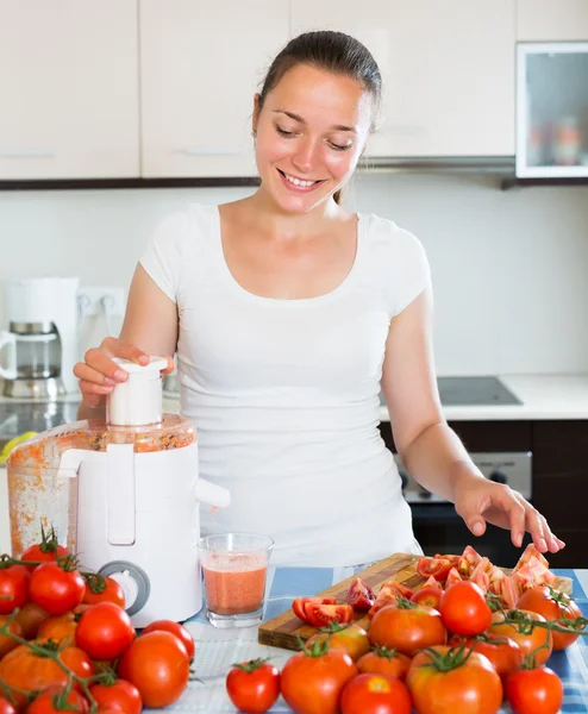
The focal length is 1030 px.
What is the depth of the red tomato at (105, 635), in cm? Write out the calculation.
Endpoints: (74, 633), (135, 633)
Real size: about 5.2 cm
Size in pixels = 135 - 74 = 61 px
Distance = focal length * real size / size in pixels = 1030 * 5.2 / 61 = 87.8 cm
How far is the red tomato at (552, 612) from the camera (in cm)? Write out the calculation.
Endpoints: (530, 588), (575, 640)
Real size: about 6.8 cm
Size in pixels = sqrt((575 - 530)^2 + (640 - 588)^2) = 69 px
Distance = focal length * real size / size in pixels = 1030 * 6.8 / 69 = 101.5 cm
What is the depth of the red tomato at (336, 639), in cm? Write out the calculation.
Endpoints: (320, 629), (368, 650)
Real size: about 4.8 cm
Size in pixels = sqrt((368 - 320)^2 + (650 - 629)^2) = 52 px
Distance = focal length * real size / size in pixels = 1030 * 4.8 / 52 = 95.1 cm
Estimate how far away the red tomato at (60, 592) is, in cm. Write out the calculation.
Endpoints: (28, 589), (85, 589)
Real size: about 5.1 cm
Size in pixels = 85 - 28 = 57 px
Distance = focal length * real size / size in pixels = 1030 * 5.1 / 57 = 92.2 cm
